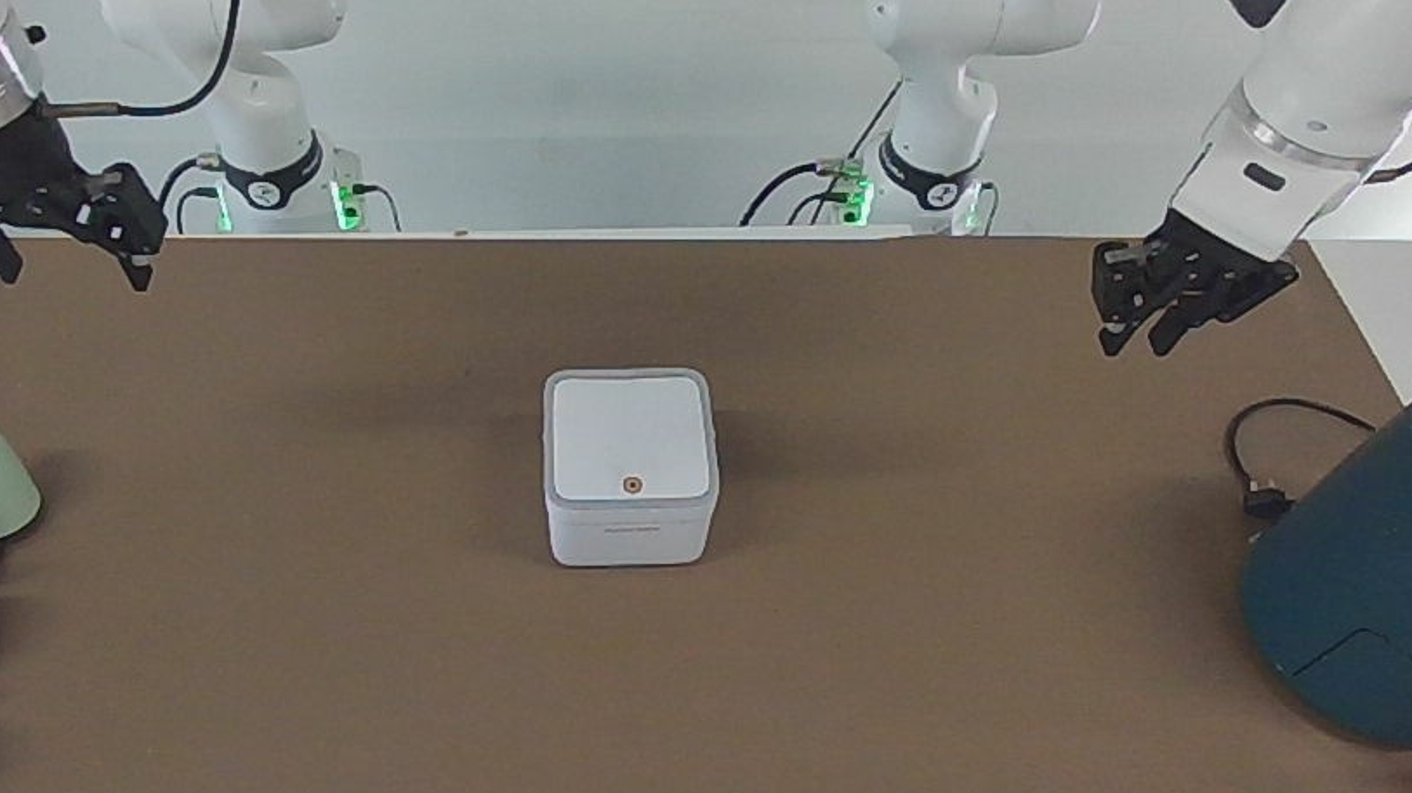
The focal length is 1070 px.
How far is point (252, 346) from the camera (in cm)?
114.2
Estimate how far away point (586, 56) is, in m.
1.767
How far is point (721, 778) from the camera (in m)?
0.881
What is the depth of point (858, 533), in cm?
102.3
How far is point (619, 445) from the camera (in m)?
0.928
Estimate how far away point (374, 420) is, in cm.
108.9
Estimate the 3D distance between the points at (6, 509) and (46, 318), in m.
0.283
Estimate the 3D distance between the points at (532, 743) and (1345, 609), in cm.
66.1
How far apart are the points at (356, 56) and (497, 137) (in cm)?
27.9
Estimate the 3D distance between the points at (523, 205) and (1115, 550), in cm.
131.9
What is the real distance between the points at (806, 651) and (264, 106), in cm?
83.9
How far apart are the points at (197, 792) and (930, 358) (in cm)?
82.9
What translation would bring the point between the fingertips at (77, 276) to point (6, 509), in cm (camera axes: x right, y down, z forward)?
-17.3, 17.7, 21.9
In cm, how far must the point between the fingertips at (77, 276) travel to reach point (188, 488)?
33.5
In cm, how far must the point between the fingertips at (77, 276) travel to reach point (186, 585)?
33.6
